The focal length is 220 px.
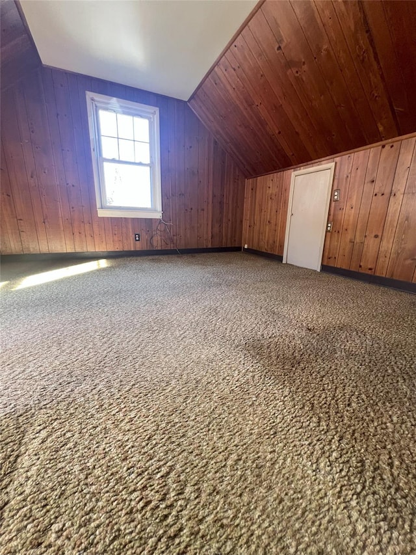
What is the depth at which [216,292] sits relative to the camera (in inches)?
83.7

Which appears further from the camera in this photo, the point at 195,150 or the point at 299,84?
the point at 195,150

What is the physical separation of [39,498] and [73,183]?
12.3 ft

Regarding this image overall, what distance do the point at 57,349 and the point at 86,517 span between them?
859mm

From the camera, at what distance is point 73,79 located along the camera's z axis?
3043mm

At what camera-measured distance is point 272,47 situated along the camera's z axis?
223cm

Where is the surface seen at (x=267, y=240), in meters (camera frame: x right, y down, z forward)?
(1.13, -0.71, 4.14)

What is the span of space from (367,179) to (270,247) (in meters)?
1.76

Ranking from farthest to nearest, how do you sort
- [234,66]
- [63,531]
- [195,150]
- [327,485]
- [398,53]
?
[195,150], [234,66], [398,53], [327,485], [63,531]

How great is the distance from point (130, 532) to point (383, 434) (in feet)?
2.71

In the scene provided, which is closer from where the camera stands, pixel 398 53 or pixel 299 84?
pixel 398 53

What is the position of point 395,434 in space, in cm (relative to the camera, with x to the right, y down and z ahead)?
(65, 55, 76)

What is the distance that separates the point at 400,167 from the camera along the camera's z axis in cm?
229

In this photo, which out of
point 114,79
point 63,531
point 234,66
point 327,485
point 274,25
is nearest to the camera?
point 63,531

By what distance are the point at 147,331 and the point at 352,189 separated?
2973mm

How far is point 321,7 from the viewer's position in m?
1.78

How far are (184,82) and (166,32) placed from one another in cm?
88

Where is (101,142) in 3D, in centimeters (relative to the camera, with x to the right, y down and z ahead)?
(-166, -210, 338)

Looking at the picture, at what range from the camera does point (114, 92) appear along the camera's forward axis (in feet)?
10.7

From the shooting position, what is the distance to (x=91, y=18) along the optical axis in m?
2.24

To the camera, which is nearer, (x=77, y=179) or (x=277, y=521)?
(x=277, y=521)

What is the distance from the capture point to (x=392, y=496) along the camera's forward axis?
1.91 feet

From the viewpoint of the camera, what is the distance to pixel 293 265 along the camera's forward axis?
11.6 feet
